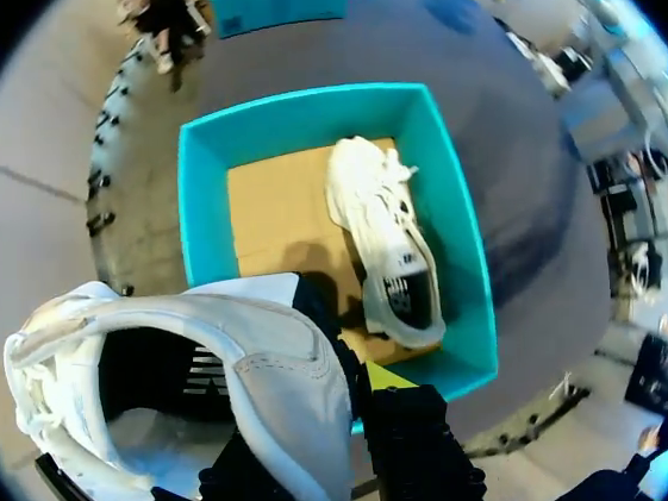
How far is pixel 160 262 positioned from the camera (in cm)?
109.6

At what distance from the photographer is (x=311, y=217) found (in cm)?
36.5

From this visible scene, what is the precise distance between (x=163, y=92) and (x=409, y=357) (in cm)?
198.3

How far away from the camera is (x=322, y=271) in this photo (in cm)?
35.8

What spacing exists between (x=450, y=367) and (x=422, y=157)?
0.283m

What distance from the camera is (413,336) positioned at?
0.805ft

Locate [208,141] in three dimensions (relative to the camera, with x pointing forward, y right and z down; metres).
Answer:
(0.272, -0.160, -0.142)

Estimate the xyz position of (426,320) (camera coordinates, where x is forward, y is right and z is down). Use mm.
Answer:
(280, 111, 84)

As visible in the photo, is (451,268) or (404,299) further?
(404,299)

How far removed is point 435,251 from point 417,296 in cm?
6.9

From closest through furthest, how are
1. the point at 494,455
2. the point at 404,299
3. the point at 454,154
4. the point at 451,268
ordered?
the point at 454,154 → the point at 451,268 → the point at 404,299 → the point at 494,455

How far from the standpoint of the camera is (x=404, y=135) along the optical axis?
13.50 inches

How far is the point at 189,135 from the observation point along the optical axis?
0.237 m

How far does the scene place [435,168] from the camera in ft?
0.929

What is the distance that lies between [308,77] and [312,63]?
4.7 centimetres

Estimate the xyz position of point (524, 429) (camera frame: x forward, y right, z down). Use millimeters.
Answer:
(1073, 1385, 1278)

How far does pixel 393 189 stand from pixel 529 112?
0.540m

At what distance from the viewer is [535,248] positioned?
1.285ft

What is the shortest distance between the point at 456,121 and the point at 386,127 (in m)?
0.180

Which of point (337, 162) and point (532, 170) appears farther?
point (532, 170)

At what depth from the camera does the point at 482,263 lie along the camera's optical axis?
9.17 inches

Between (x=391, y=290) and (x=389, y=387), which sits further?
(x=391, y=290)

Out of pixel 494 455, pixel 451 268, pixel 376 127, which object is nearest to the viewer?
pixel 451 268
